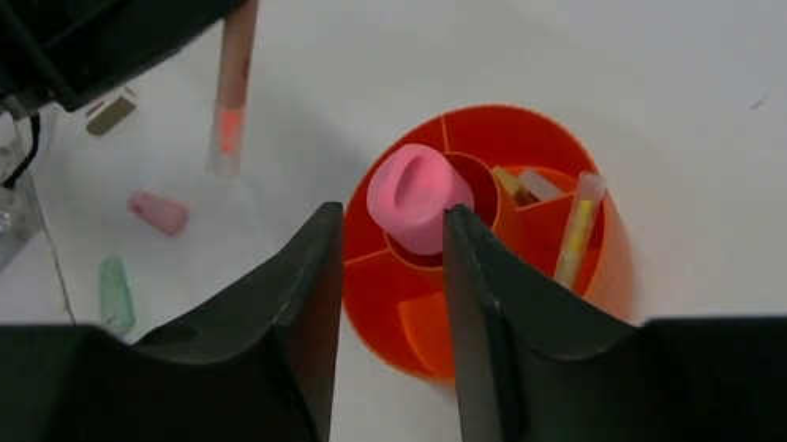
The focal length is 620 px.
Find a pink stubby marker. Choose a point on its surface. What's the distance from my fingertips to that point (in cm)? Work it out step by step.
Where the fingertips would meet: at (391, 222), depth ≈ 14.9 cm
Pink stubby marker: at (411, 191), depth ≈ 26.7 cm
Ahead = object depth - fingertip depth = 26.7 - 14.9 = 11.8 cm
Right of the fingertips ≈ 0.6 cm
Down from the fingertips ≈ 0.4 cm
Total distance = sqrt(ahead^2 + right^2 + down^2) = sqrt(11.8^2 + 0.6^2 + 0.4^2) = 11.8 cm
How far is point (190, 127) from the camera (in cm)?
63.0
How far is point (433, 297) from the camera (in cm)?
37.7
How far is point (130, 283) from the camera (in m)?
0.551
